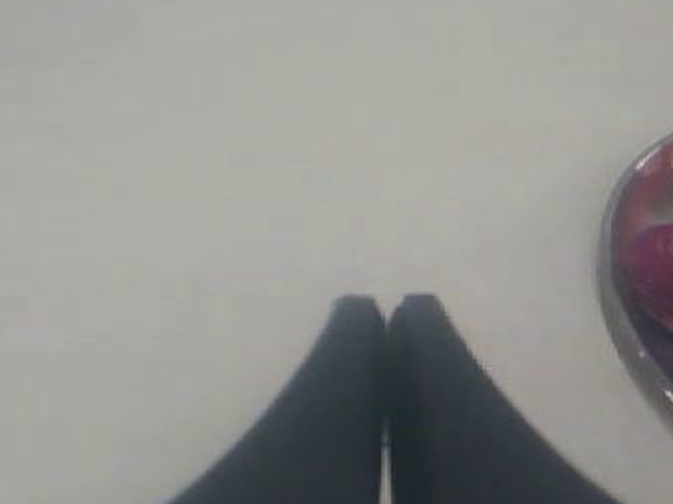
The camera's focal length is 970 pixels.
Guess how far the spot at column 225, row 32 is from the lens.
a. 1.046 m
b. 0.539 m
b
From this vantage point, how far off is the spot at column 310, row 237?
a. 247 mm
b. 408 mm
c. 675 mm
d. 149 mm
b
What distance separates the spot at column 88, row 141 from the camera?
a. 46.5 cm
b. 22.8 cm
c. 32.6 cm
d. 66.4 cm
a
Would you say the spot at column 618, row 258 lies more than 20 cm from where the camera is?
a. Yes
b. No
a
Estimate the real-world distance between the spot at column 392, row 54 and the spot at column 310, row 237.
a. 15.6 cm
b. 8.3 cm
a
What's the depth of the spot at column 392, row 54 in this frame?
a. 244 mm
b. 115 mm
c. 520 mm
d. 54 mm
c
